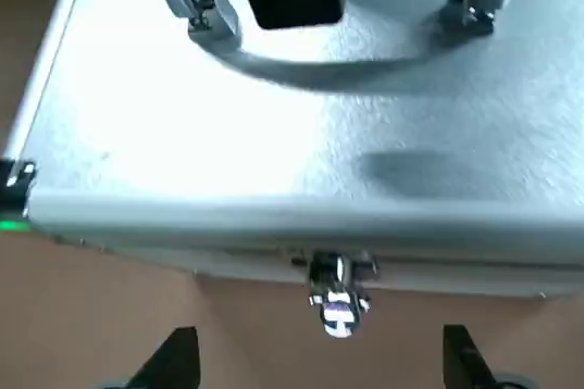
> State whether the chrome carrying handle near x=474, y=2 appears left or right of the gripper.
Right
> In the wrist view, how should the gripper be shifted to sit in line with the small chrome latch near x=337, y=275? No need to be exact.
Right by 0.00 m, up by 0.02 m
